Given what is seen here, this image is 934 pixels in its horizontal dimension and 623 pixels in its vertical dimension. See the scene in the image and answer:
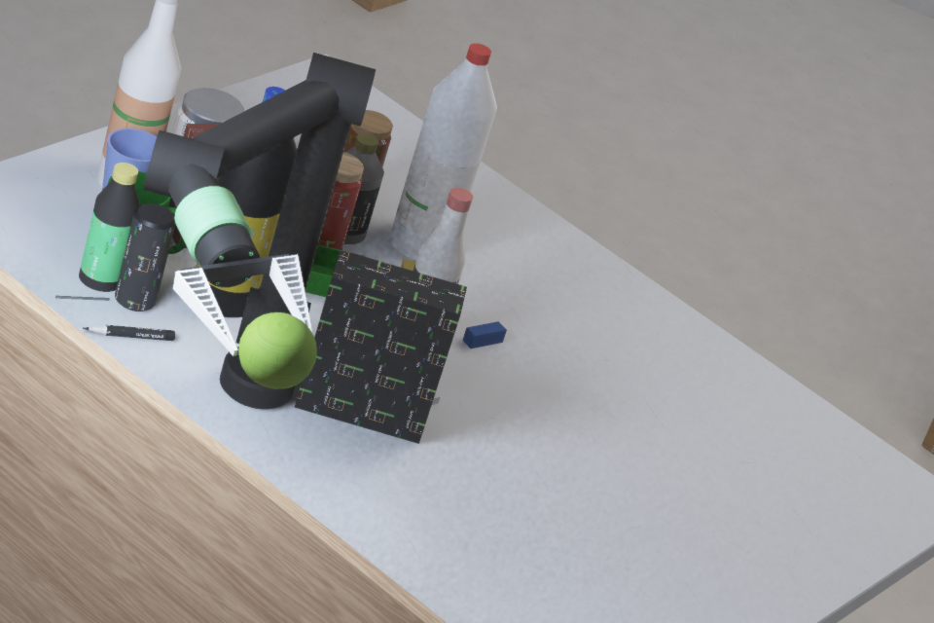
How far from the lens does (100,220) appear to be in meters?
3.508

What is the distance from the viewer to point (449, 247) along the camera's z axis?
11.645ft

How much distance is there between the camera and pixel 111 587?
10.538ft

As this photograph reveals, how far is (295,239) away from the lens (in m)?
3.363

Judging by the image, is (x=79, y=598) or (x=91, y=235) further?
(x=91, y=235)

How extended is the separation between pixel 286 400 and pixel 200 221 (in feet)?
1.432

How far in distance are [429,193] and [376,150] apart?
0.298 feet

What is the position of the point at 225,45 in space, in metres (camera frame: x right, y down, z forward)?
(-0.475, -0.523, 5.557)

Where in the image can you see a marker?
[134, 332]

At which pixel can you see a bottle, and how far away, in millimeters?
(110,230), 3509 millimeters

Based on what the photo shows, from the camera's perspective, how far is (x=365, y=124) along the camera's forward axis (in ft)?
12.465

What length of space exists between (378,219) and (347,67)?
0.586 m

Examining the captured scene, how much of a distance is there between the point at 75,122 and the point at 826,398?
1458 millimetres

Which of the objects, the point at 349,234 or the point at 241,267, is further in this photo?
the point at 349,234

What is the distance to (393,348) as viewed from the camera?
340.5 centimetres

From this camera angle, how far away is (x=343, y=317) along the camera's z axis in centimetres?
339.0

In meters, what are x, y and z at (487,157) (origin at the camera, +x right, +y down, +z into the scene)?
(0.040, -0.298, 5.473)

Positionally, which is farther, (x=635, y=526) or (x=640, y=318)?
(x=640, y=318)

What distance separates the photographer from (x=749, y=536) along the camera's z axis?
3500mm
